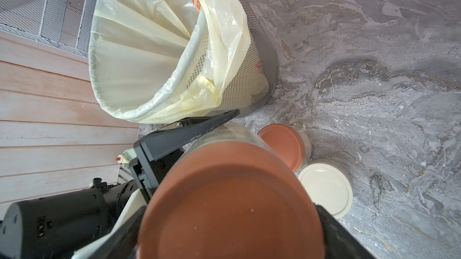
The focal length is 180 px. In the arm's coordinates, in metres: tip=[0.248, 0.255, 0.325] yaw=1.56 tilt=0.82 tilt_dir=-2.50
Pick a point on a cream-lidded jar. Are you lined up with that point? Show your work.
Cream-lidded jar: pixel (325, 188)
Where the gripper would land if lowered vertically: (233, 216)
Offset right in the picture ~ 0.017 m
Offset up in the picture ~ -0.027 m (measured in the arm's xy plane; from this camera angle, the point appears above the landing spot)
Picture right, in the arm's axes = (cos(yaw), sin(yaw)) = (cos(1.56), sin(1.56)) = (0.011, 1.000)
Picture up, in the arm's axes = (-sin(yaw), cos(yaw)) = (-1.000, 0.011)
Move = offset right * picture right + offset up * picture up = 0.017 * (0.011, 1.000) + (-0.027) * (-1.000, 0.011) = (0.027, 0.017) m
Target = tip + move = (0.248, 0.255) + (0.027, 0.017) = (0.275, 0.272) m
Length of the move = sqrt(0.027**2 + 0.017**2) = 0.032 m
Lined up (within 0.02 m)? 0.032 >= 0.02, so no
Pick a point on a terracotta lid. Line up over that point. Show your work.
Terracotta lid: pixel (230, 211)
Where the gripper would land if lowered vertically: (233, 216)
Offset right in the picture ~ 0.012 m
Offset up in the picture ~ 0.010 m
Picture right, in the arm's axes = (cos(yaw), sin(yaw)) = (cos(1.56), sin(1.56)) = (0.011, 1.000)
Picture up, in the arm's axes = (-sin(yaw), cos(yaw)) = (-1.000, 0.011)
Move = offset right * picture right + offset up * picture up = 0.012 * (0.011, 1.000) + 0.010 * (-1.000, 0.011) = (-0.010, 0.012) m
Target = tip + move = (0.248, 0.255) + (-0.010, 0.012) = (0.238, 0.267) m
Length of the move = sqrt((-0.010)**2 + 0.012**2) = 0.016 m
Already lined up (within 0.02 m)? 0.016 < 0.02, so yes
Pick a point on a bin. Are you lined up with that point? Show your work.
Bin: pixel (260, 86)
Where the gripper would land if lowered vertically: (233, 216)
Offset right in the picture ~ -0.096 m (measured in the arm's xy plane; from this camera angle, the point appears right of the landing spot)
Offset up in the picture ~ 0.149 m
Picture right, in the arm's axes = (cos(yaw), sin(yaw)) = (cos(1.56), sin(1.56)) = (0.011, 1.000)
Picture up, in the arm's axes = (-sin(yaw), cos(yaw)) = (-1.000, 0.011)
Move = offset right * picture right + offset up * picture up = -0.096 * (0.011, 1.000) + 0.149 * (-1.000, 0.011) = (-0.150, -0.094) m
Target = tip + move = (0.248, 0.255) + (-0.150, -0.094) = (0.098, 0.161) m
Length of the move = sqrt((-0.150)**2 + (-0.094)**2) = 0.177 m
Lined up (within 0.02 m)? 0.177 >= 0.02, so no
